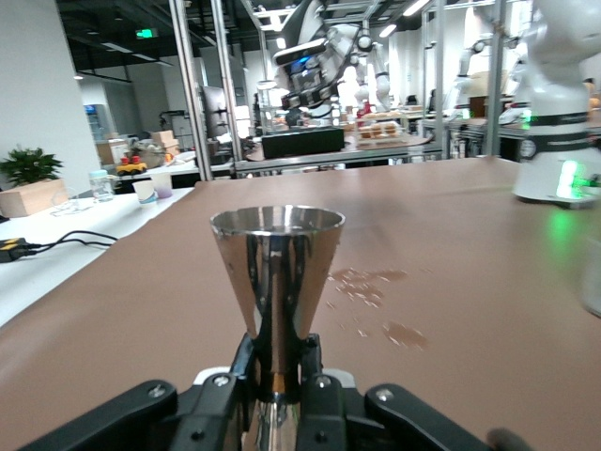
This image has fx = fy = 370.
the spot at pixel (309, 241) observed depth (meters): 0.114
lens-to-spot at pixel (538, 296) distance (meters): 0.454
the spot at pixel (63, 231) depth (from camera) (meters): 1.020
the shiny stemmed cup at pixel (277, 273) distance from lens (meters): 0.115
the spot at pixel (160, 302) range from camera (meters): 0.541
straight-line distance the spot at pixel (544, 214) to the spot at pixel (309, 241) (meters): 0.793
